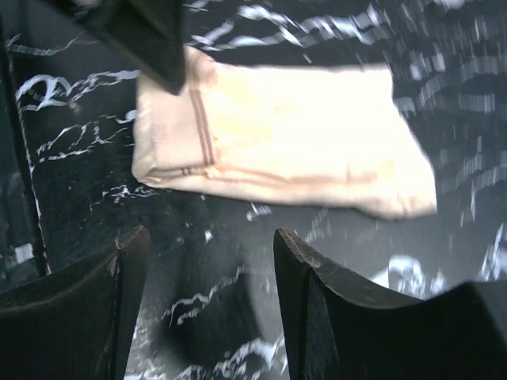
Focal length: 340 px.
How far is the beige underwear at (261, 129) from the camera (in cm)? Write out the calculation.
True size ≈ 18.6 cm
Endpoints: (136, 118), (418, 145)
Apparent size = √((418 - 136)² + (145 - 118)²) = 283 px
Depth = focal length · true size / apparent size = 340 · 18.6 / 283 = 22.3 cm
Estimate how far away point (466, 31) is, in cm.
27.1
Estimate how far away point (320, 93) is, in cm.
23.3
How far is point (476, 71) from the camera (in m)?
0.260
